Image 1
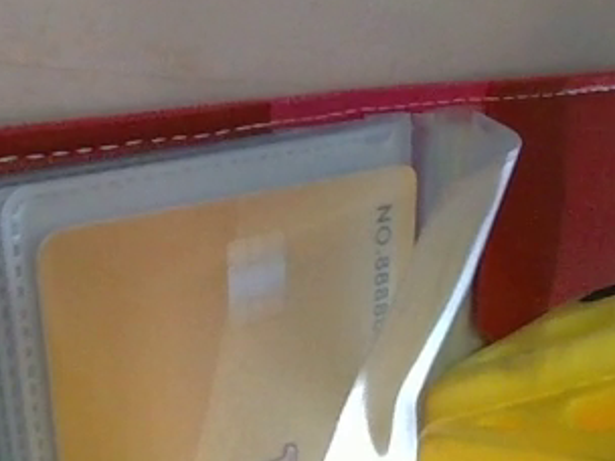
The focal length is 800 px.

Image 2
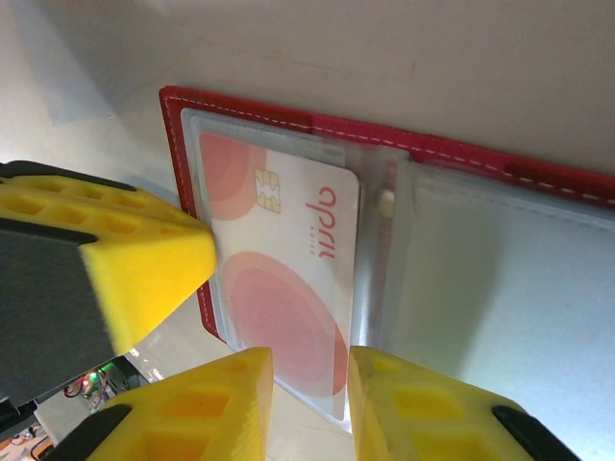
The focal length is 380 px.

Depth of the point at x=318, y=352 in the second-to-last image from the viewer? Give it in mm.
approximately 104 millimeters
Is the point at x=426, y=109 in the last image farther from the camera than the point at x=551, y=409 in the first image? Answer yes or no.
no
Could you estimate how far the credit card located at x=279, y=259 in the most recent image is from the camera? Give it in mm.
approximately 109 millimeters
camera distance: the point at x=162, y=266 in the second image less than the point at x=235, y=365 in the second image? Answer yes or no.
no
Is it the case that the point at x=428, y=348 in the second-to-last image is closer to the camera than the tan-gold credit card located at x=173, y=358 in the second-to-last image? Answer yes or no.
no
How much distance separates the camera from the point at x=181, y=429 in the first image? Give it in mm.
approximately 92 millimeters
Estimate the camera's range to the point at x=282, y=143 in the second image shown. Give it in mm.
approximately 91 millimeters
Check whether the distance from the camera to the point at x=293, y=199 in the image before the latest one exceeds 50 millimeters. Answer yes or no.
yes
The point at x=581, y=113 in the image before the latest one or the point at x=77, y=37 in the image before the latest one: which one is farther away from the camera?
the point at x=581, y=113 in the image before the latest one
